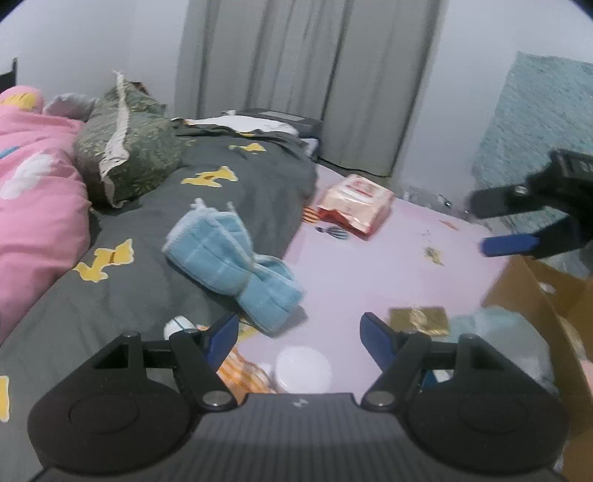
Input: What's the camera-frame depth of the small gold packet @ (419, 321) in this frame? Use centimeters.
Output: 30.5 cm
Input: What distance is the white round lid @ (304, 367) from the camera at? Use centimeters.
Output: 20.6 cm
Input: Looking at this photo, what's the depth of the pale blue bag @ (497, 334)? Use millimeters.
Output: 226 mm
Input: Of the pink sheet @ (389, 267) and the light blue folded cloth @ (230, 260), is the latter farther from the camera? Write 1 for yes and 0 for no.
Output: 0
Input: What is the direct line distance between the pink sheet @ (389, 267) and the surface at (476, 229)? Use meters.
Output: 0.452 m
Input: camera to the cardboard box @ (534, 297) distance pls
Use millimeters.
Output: 280 mm
